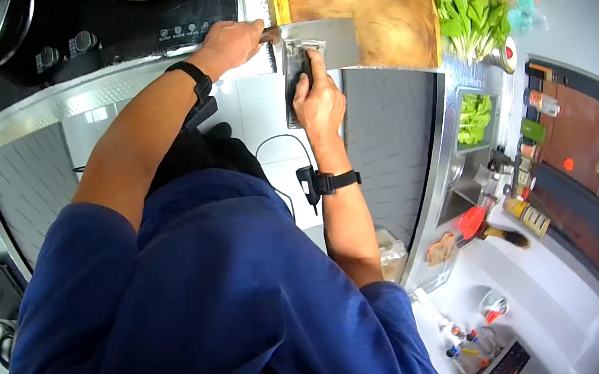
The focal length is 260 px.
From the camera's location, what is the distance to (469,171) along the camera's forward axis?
3.549 feet

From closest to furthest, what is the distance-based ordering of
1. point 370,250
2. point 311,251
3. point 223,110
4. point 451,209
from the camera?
1. point 311,251
2. point 370,250
3. point 223,110
4. point 451,209

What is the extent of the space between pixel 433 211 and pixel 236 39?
922 mm

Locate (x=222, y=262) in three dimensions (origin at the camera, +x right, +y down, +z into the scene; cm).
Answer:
(-7.2, 7.3, 23.2)

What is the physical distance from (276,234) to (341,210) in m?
0.15

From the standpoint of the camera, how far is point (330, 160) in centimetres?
43.0

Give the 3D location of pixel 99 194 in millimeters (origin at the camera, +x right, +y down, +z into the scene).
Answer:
(-164, 7, 167)

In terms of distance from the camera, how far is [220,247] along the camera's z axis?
24.7 centimetres

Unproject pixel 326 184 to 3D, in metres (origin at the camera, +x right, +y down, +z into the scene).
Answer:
(0.046, -0.004, 0.434)

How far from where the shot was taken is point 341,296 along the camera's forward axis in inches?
10.25

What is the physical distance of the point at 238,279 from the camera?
0.729ft

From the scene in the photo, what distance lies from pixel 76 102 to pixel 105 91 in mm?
74

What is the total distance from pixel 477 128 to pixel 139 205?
1.14m

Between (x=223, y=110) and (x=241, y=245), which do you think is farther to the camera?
(x=223, y=110)

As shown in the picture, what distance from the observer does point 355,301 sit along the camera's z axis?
263 millimetres

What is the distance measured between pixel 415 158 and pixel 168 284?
1018mm

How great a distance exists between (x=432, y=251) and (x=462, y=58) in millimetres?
821

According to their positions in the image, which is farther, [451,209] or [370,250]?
[451,209]

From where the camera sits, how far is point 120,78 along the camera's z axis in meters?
0.38

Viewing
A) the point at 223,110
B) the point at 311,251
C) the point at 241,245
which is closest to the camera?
the point at 241,245

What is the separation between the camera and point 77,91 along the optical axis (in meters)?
0.34

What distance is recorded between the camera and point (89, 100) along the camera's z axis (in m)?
0.37

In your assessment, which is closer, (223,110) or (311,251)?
(311,251)
